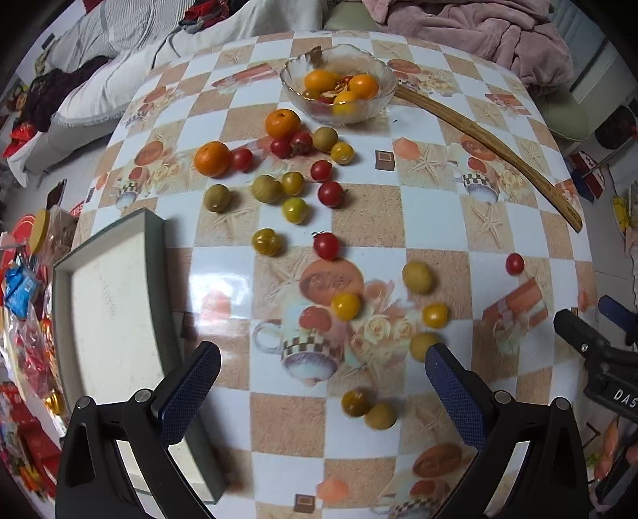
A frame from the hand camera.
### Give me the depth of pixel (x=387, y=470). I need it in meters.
0.166 m

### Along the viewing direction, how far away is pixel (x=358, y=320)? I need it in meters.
0.197 m

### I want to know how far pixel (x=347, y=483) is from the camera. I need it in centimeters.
16.5 cm

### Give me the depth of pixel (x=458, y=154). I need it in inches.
8.9 in

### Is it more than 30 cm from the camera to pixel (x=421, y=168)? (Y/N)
N

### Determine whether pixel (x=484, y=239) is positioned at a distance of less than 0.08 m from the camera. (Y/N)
N

